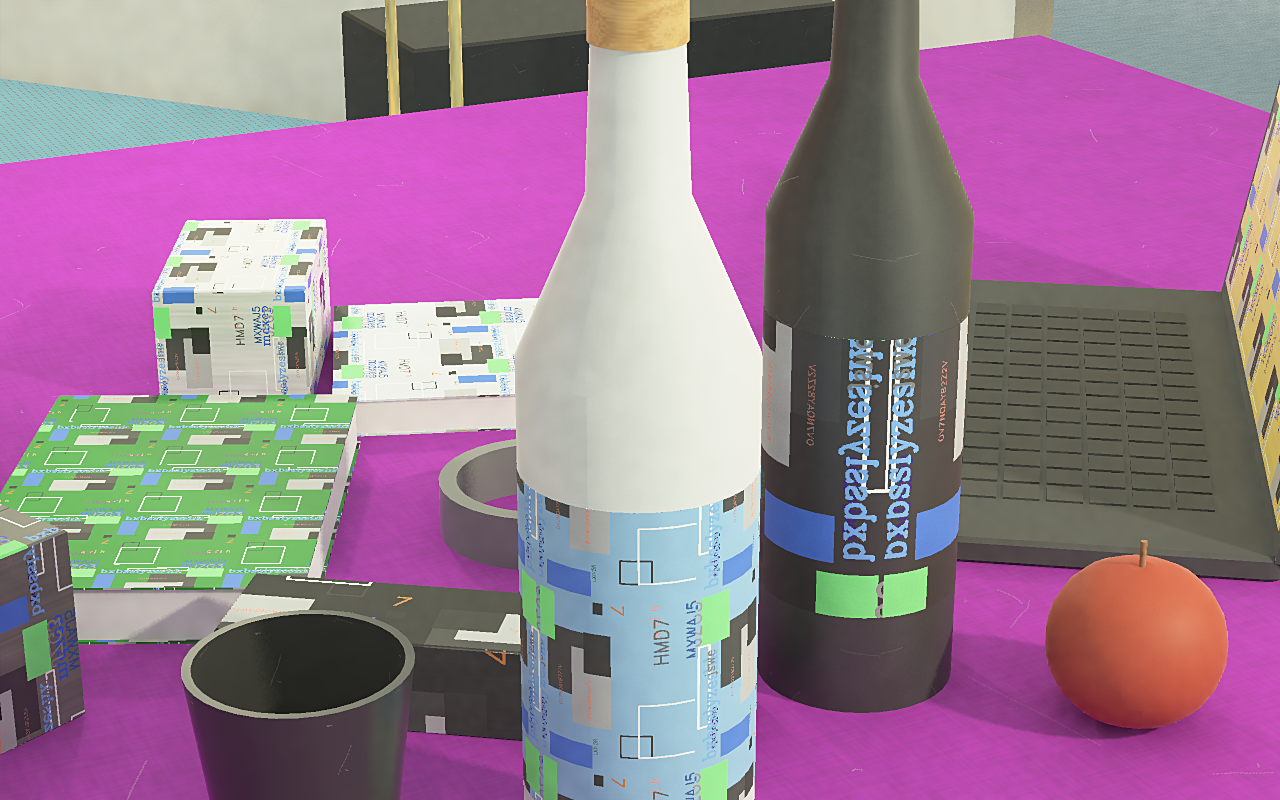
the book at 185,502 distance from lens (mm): 1024
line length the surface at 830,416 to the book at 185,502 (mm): 312
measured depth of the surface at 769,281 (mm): 869
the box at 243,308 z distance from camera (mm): 1169
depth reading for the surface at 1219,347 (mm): 1239
